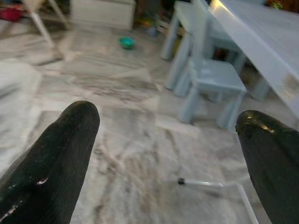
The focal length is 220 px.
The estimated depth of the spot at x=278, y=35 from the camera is 42.8 cm.
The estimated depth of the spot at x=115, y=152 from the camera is 105.7 cm.
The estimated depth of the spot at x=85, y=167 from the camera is 9.2 cm.
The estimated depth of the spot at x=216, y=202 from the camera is 96.4 cm.
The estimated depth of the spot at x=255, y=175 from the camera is 8.7 cm.
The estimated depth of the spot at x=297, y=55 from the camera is 35.8 cm.
